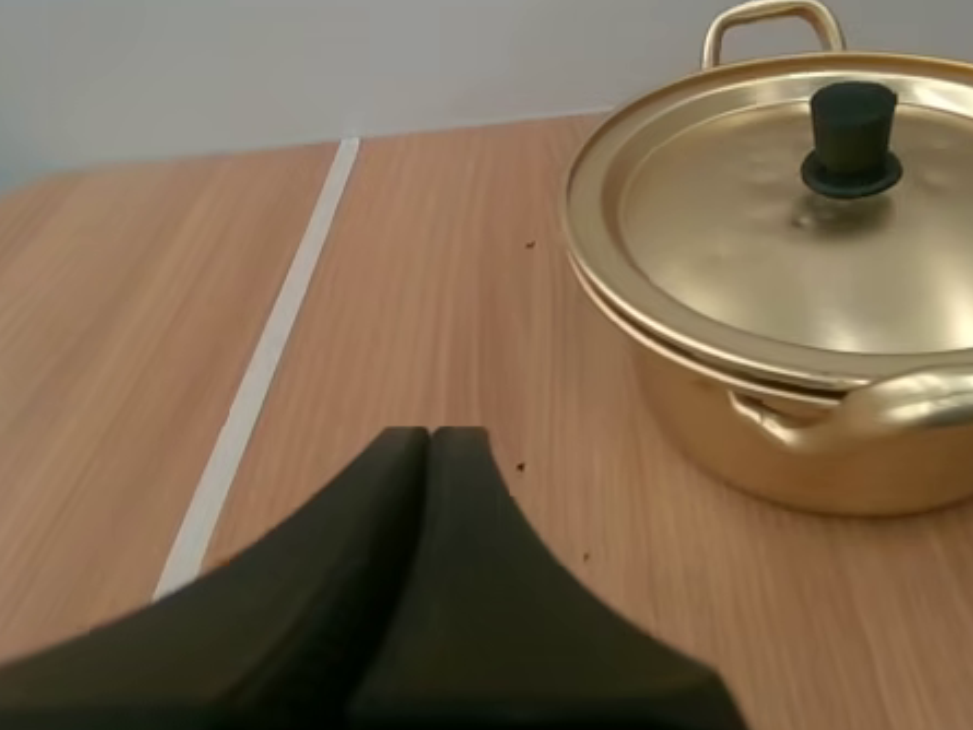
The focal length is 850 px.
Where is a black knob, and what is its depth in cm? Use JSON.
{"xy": [851, 165], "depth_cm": 23.9}
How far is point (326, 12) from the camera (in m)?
0.44
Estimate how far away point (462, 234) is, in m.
0.39
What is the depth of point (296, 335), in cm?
34.9
